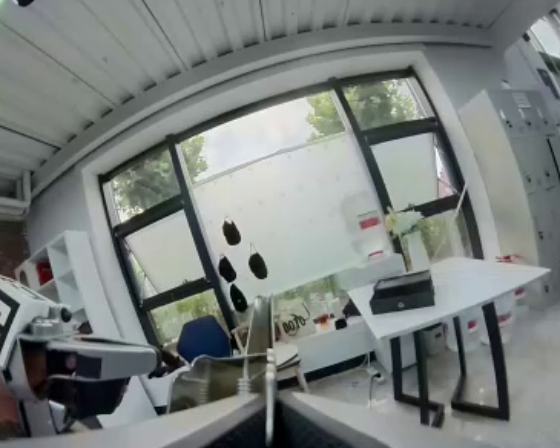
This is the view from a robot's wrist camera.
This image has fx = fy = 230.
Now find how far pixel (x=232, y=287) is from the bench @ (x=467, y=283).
1.85 m.

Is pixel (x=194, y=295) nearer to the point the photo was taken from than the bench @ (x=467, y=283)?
Nope.

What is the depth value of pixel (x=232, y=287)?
2.11 m.

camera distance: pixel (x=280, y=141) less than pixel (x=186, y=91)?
Nope.

